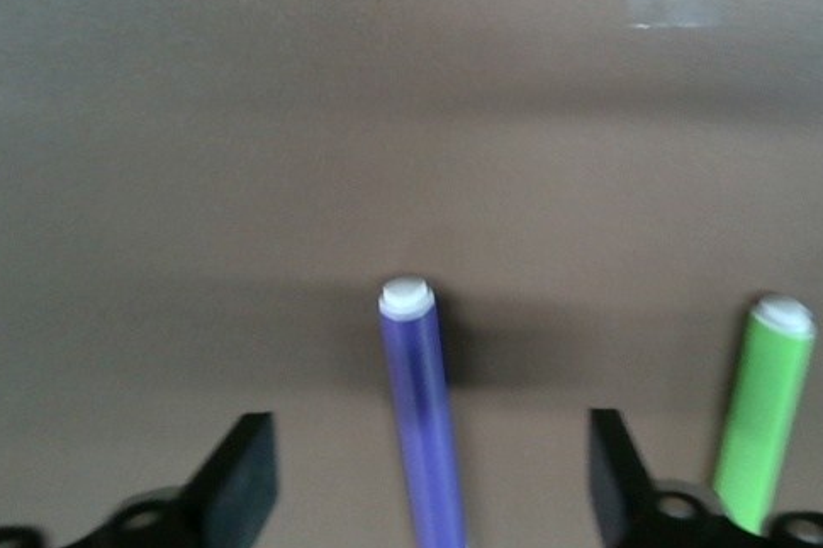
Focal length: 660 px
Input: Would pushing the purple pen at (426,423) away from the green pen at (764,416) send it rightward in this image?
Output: No.
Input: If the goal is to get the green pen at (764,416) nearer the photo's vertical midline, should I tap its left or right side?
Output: Right.
